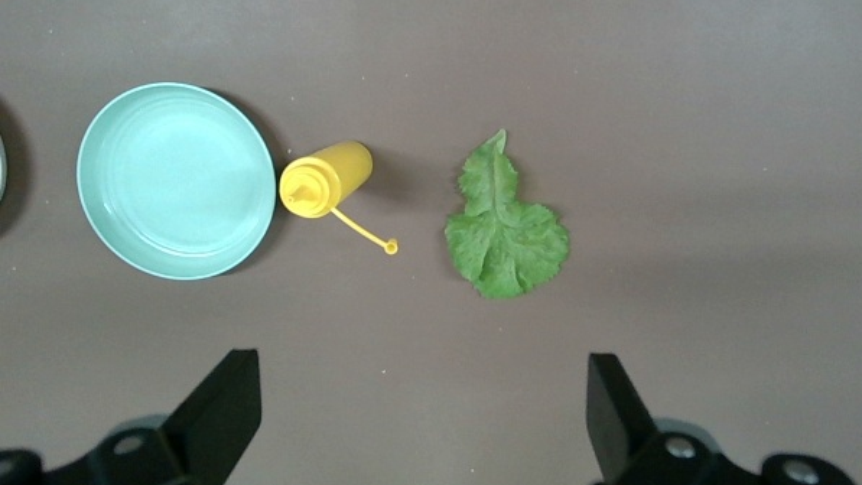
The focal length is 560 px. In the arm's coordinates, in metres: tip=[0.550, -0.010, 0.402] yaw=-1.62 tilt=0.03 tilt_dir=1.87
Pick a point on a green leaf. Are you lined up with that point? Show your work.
Green leaf: at (508, 243)
Spot straight below the gripper: (462, 172)
Offset right in the picture ≈ 0.046 m
Offset up in the picture ≈ -0.071 m
Picture right, in the arm's axes = (cos(yaw), sin(yaw)) = (cos(-1.62), sin(-1.62)) = (-0.049, -0.999)
Picture up, in the arm's axes = (-sin(yaw), cos(yaw)) = (0.999, -0.049)
Move = offset right × picture right + offset up × picture up = 0.046 × (-0.049, -0.999) + (-0.071) × (0.999, -0.049) = (-0.073, -0.042) m
Goal = tip + move = (0.550, -0.010) + (-0.073, -0.042) = (0.477, -0.052) m
Length of the move = √((-0.073)² + (-0.042)²) = 0.084 m
Lined up (within 0.02 m)? 0.084 ≥ 0.02, so no
